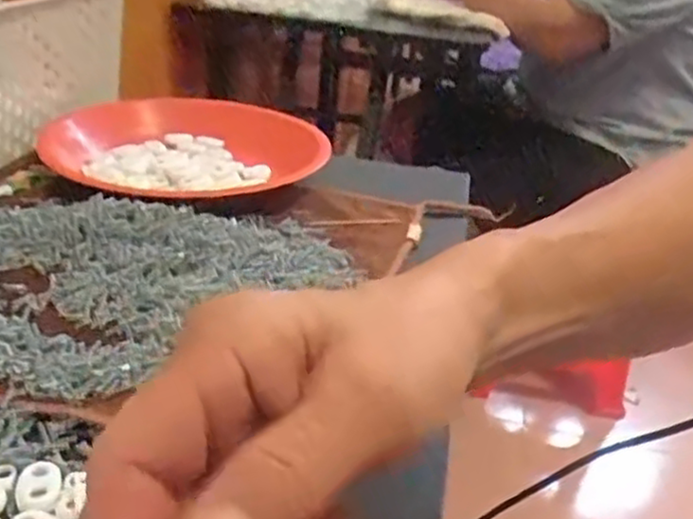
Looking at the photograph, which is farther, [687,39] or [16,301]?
[687,39]

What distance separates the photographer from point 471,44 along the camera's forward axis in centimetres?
121.1

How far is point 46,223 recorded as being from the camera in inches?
17.24

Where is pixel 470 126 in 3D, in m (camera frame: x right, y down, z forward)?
(0.217, -0.232, 1.278)

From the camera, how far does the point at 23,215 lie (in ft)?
1.46

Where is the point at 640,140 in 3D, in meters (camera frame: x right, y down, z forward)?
(0.520, -0.210, 1.297)

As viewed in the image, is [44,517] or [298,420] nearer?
[298,420]

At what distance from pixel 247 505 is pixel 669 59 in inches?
49.79

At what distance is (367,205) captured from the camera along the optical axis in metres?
0.51

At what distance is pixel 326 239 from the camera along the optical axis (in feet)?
1.48

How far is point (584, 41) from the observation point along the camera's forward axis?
1.18 metres

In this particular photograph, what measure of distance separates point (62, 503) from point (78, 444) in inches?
1.29

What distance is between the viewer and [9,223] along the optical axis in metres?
0.44

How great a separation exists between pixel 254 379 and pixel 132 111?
464mm

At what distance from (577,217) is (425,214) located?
23.0cm

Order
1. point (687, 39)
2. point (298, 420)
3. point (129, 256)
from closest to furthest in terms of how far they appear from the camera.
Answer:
point (298, 420) < point (129, 256) < point (687, 39)

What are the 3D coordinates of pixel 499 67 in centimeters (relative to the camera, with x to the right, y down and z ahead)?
(25.4, -31.9, 122.0)

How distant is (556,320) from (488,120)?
1.07 meters

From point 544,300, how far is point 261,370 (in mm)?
114

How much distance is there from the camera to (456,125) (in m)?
1.27

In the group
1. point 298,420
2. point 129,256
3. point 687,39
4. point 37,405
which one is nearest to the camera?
point 298,420

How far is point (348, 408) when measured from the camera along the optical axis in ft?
0.58

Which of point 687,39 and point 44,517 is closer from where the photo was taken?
point 44,517
